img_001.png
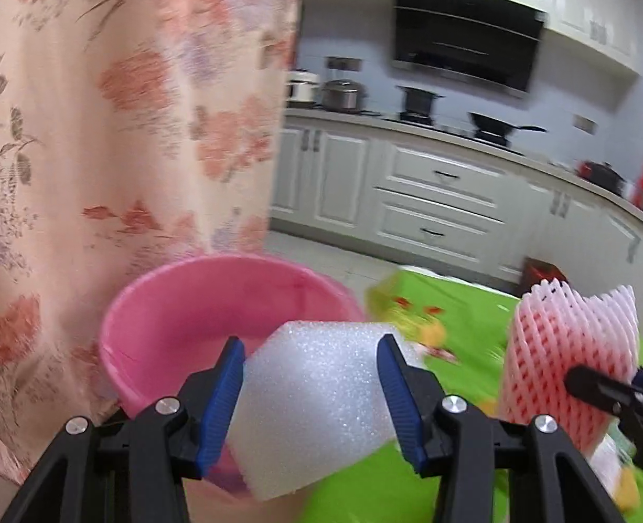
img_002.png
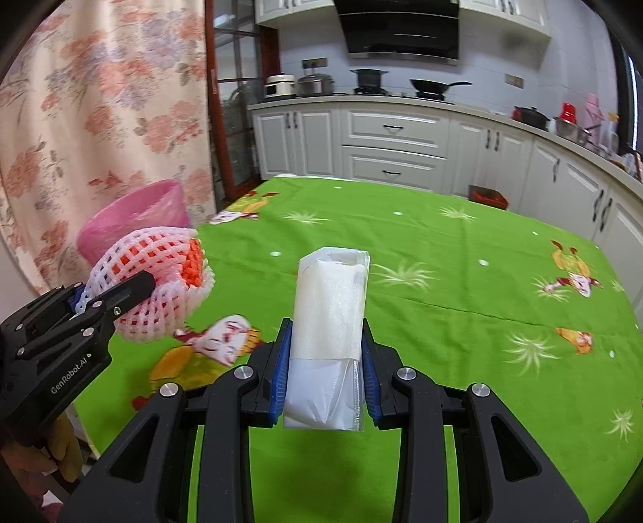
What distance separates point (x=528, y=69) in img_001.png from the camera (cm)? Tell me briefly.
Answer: Approximately 139.7 centimetres.
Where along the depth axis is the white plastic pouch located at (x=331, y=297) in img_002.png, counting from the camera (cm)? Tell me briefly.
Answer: Somewhere near 11.0 centimetres.
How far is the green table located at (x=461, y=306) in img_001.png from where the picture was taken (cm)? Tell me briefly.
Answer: The depth is 45.7 centimetres.
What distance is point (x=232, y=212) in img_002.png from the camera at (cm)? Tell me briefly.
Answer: 42.7 centimetres.
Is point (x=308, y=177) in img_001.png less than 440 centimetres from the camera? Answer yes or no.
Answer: Yes
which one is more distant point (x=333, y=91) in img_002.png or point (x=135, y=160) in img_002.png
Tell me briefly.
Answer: I think point (x=333, y=91) in img_002.png.
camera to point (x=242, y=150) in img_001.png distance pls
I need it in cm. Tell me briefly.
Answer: It's 52.3 centimetres away.
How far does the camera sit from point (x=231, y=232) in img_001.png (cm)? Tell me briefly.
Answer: Around 56.0 centimetres.
